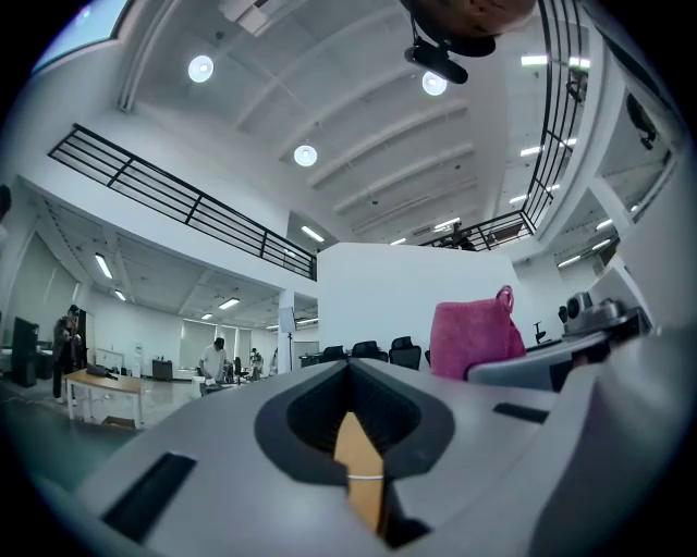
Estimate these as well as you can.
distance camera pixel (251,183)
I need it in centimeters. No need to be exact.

313 cm

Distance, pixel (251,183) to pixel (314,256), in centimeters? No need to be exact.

242 cm

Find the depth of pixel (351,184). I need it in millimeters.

4959 mm

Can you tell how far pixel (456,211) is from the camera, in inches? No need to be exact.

243 in

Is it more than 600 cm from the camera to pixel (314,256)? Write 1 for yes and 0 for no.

0

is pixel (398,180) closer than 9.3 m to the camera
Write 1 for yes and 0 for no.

1

